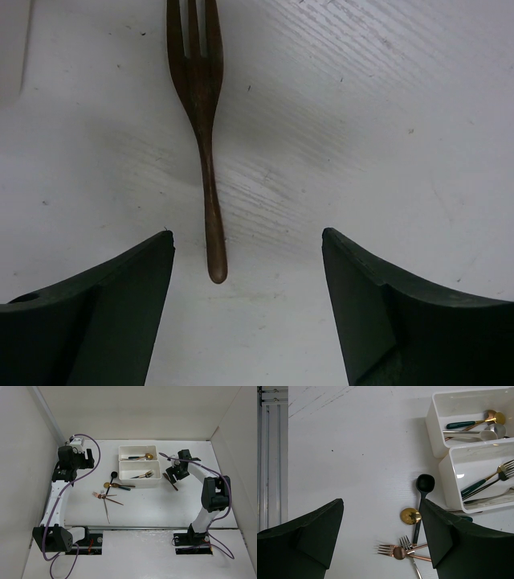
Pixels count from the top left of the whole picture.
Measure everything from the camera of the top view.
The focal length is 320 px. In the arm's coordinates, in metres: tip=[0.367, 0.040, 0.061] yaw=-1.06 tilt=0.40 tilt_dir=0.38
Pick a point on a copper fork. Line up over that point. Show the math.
Copper fork: at (202, 120)
Where the gripper would land: (246, 199)
Gap right in the picture ~ -0.020 m
Gap up in the picture ~ 0.048 m
Picture right, in the arm's axes = (cos(yaw), sin(yaw)) = (cos(-1.06), sin(-1.06)) = (0.489, -0.872)
Picture up, in the arm's axes = (-sin(yaw), cos(yaw)) = (0.872, 0.489)
Move = gap right * picture right + gap up * picture up = -0.020 * (0.489, -0.872) + 0.048 * (0.872, 0.489) = (0.032, 0.041) m
New position = tip + move = (0.367, 0.040) + (0.032, 0.041) = (0.399, 0.081) m
Distance to move = sqrt(0.032**2 + 0.041**2) = 0.052 m
Already lined up (within 0.02 m)? 0.052 >= 0.02, so no
